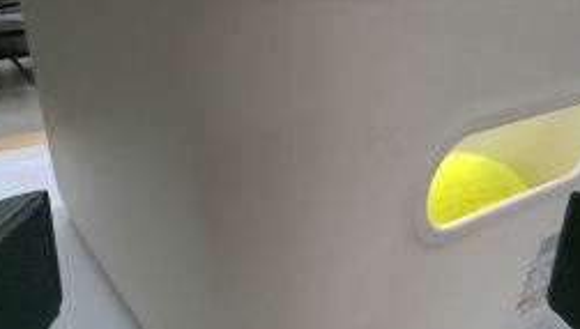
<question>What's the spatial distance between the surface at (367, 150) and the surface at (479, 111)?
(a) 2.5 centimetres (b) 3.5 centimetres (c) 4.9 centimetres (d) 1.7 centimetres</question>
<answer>(b)</answer>
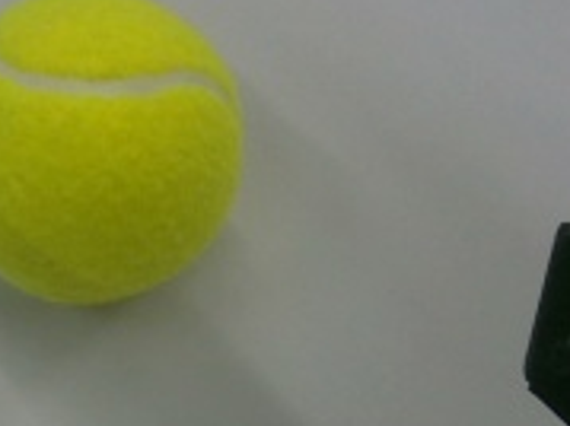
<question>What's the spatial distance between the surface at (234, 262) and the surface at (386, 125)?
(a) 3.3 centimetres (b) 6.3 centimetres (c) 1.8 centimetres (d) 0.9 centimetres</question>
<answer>(b)</answer>
